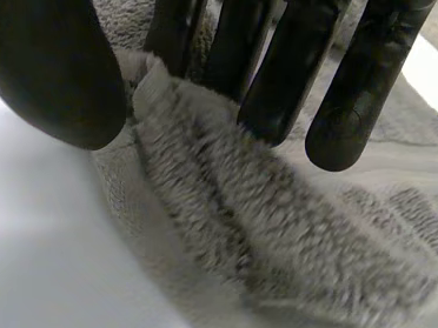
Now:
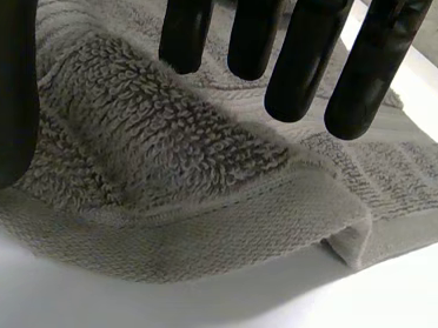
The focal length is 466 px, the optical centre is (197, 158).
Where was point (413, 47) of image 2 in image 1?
out of view
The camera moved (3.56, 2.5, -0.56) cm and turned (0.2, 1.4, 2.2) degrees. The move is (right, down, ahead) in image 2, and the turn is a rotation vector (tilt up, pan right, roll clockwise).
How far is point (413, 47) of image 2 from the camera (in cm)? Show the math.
Match in image 1: out of view, so can't triangulate
Estimated depth ~ 68.0 cm
